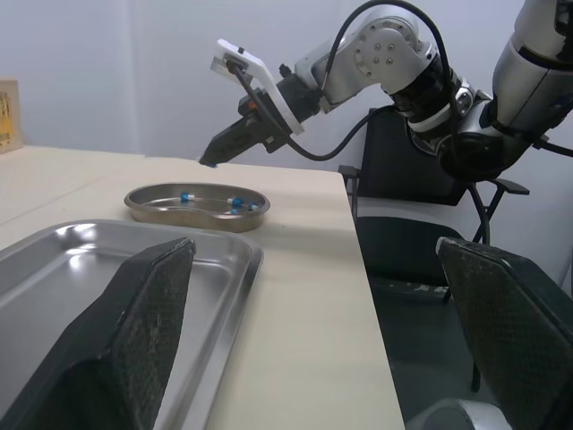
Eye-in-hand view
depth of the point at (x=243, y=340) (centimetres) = 25.2
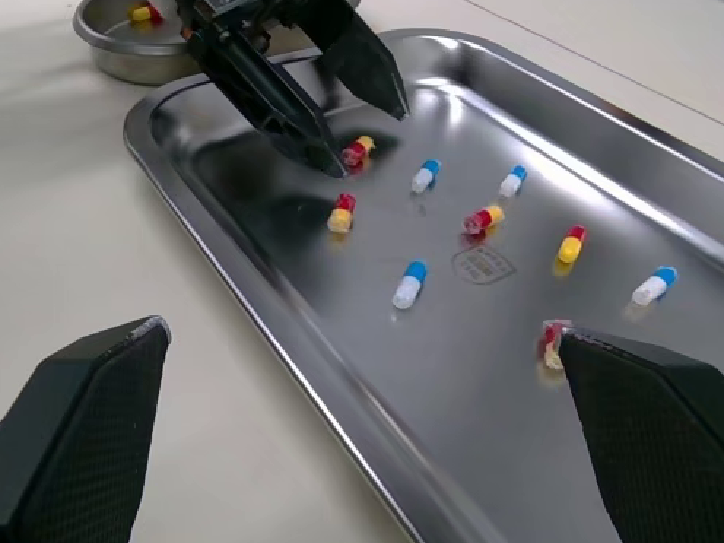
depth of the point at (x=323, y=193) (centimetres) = 26.1
